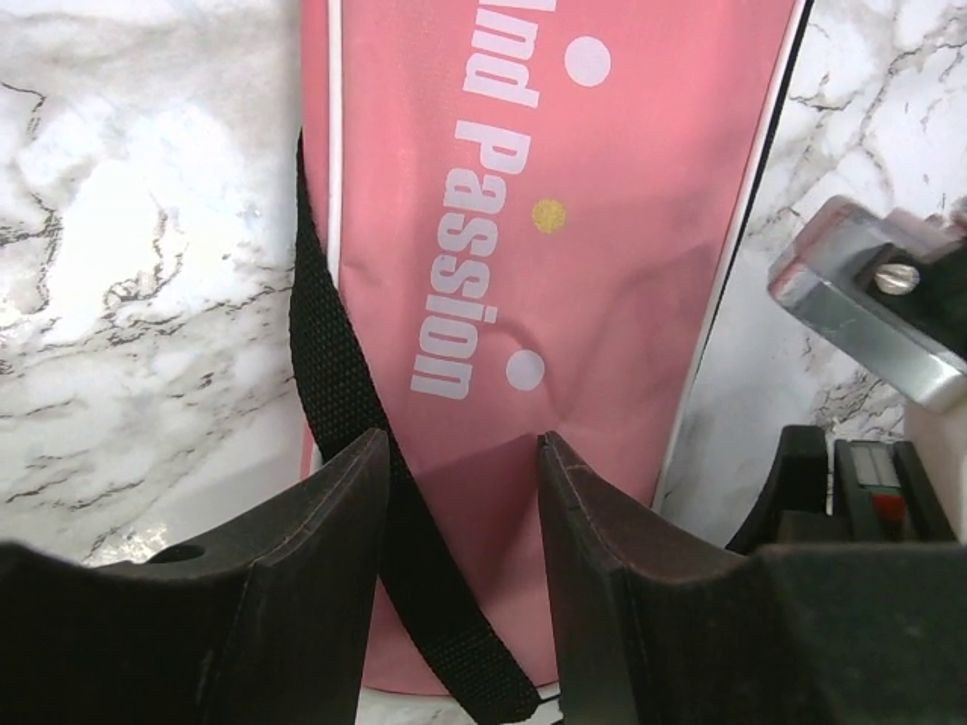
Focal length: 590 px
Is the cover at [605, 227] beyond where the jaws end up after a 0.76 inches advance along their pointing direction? yes
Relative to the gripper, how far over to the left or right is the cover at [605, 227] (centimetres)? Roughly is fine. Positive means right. 4
